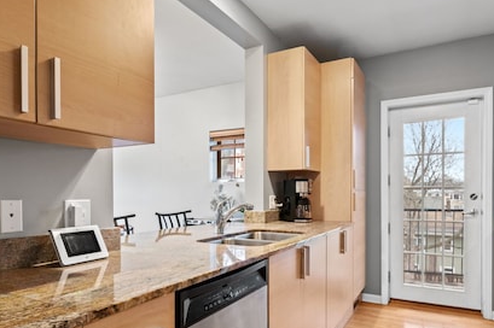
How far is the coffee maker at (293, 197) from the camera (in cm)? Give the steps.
Edge pixels: (295, 178), (295, 221)
Physical size ~ 37.9 cm
Size in the image = 221 - 178 = 43 px
Focal length ~ 350 px
Depth = focal length * physical size / size in the image = 350 * 37.9 / 43 = 308.5 cm
